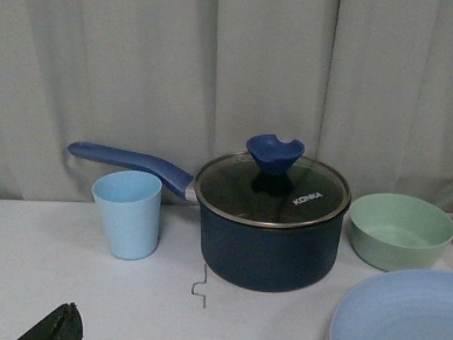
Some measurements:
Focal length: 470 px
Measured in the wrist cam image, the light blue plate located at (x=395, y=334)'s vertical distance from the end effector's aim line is 9.8 inches down.
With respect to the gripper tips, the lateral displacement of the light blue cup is 4.0 inches left.
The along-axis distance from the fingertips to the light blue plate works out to 9.5 inches.
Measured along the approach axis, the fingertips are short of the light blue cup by 14.0 inches.
